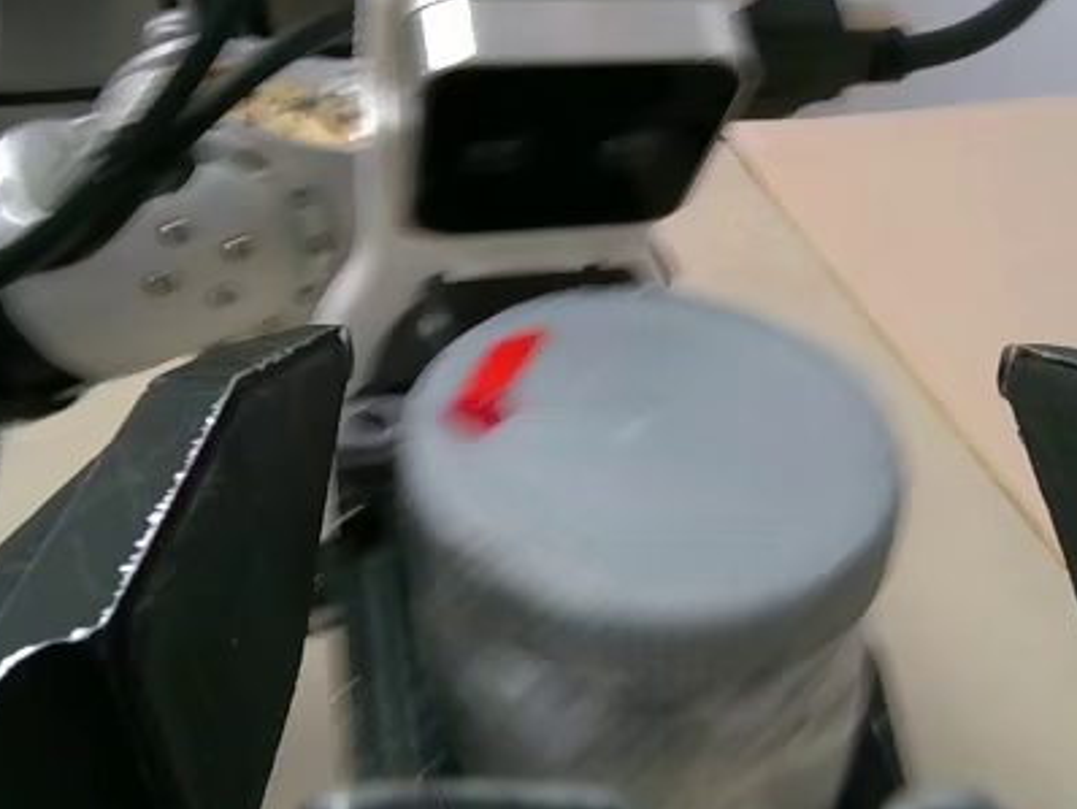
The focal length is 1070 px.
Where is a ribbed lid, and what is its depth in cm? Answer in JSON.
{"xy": [667, 488], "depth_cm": 9.4}
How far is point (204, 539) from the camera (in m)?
0.067
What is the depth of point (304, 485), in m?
0.086
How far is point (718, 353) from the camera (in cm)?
11.7
